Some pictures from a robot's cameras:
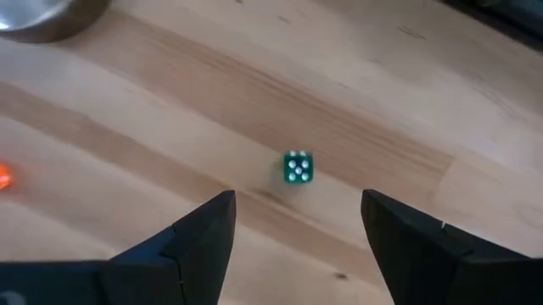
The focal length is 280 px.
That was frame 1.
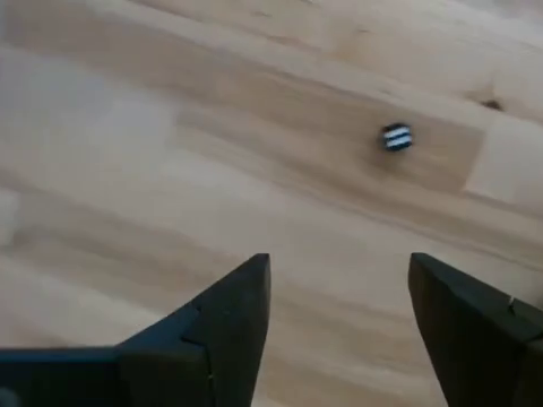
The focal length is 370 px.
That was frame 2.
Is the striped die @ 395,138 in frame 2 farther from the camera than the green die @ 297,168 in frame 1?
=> yes
